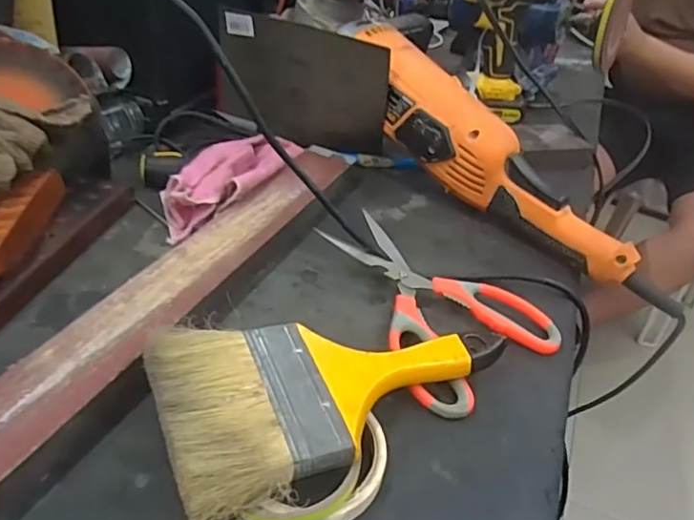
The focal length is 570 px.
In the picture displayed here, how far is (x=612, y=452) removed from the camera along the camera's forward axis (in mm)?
1254

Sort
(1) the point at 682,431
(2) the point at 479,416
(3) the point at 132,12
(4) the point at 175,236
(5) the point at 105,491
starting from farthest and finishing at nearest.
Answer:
(1) the point at 682,431, (3) the point at 132,12, (4) the point at 175,236, (2) the point at 479,416, (5) the point at 105,491

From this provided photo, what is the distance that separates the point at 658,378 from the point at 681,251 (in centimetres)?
36.9

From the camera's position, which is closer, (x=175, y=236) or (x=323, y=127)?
(x=175, y=236)

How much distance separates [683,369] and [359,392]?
1445 millimetres

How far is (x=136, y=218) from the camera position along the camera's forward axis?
498mm

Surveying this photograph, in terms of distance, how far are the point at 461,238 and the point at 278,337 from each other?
256 mm

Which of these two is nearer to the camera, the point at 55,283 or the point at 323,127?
the point at 55,283

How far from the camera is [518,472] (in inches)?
13.17

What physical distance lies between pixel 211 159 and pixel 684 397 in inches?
54.44

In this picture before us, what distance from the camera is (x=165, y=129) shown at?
1.961ft

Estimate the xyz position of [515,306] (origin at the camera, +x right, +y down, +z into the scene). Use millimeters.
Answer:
(129, 36, 439)

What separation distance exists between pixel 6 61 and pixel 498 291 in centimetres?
42.3

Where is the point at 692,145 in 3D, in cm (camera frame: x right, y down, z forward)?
(81.7, -27.1, 135.3)

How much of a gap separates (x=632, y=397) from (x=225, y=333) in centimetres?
131.2

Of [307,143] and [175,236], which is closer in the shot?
[175,236]

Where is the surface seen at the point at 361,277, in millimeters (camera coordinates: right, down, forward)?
(12, 14, 471)

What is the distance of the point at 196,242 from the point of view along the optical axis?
1.417 feet

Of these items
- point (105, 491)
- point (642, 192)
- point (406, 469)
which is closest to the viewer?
point (105, 491)

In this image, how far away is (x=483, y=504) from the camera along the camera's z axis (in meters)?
0.314

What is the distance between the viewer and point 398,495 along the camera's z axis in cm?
31.0

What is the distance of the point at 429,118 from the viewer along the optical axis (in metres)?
0.531

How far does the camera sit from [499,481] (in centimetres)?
32.8
